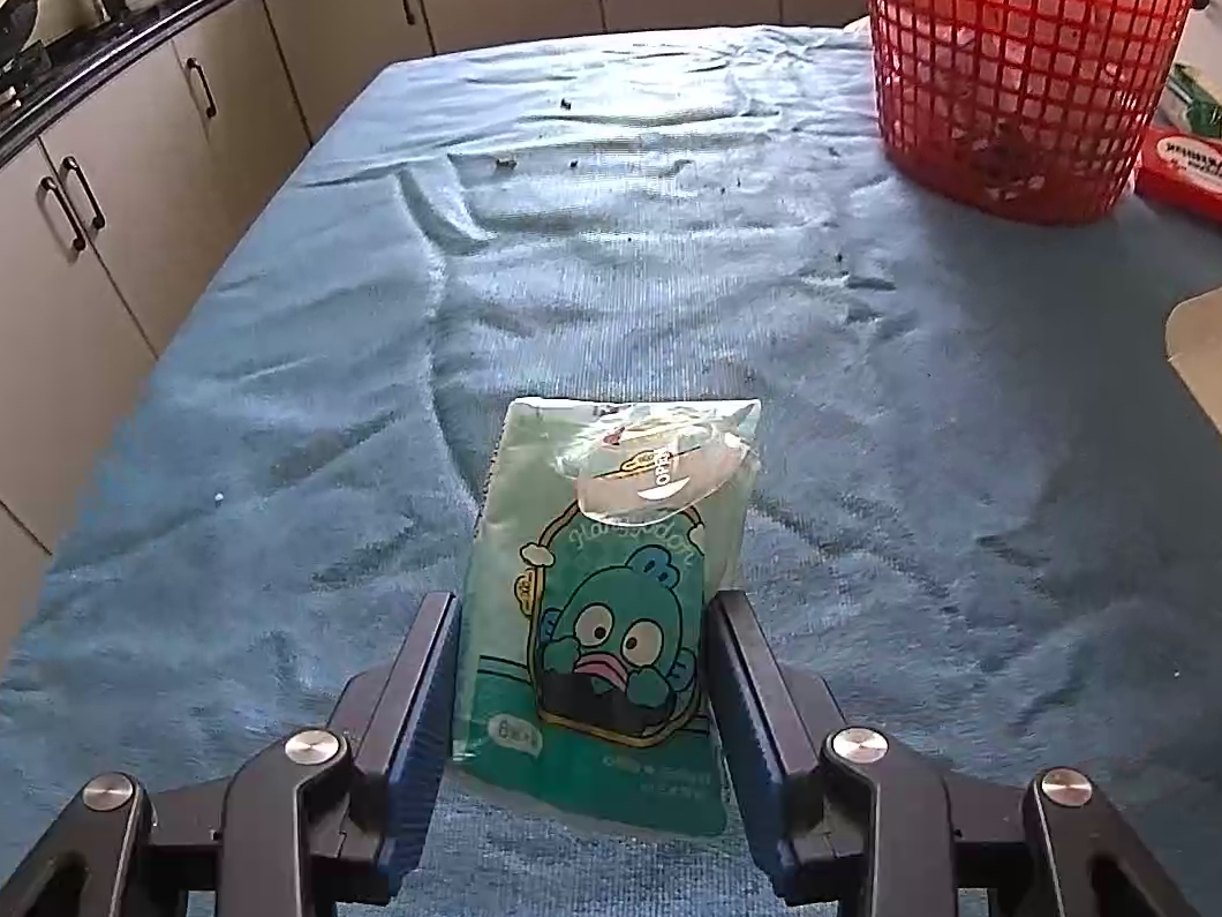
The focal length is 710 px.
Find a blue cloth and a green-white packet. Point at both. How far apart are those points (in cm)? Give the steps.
Blue cloth: at (997, 531), depth ≈ 18.1 cm
Green-white packet: at (613, 515), depth ≈ 11.6 cm
Gap across the image ≈ 11.6 cm
Depth gap = 18.1 − 11.6 = 6.5 cm
Straight-line distance = √(gap across the image² + depth gap²) = √(11.6² + 6.5²) = 13.3 cm
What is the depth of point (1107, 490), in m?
0.183
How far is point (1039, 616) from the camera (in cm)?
16.0
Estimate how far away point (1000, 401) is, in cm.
21.3
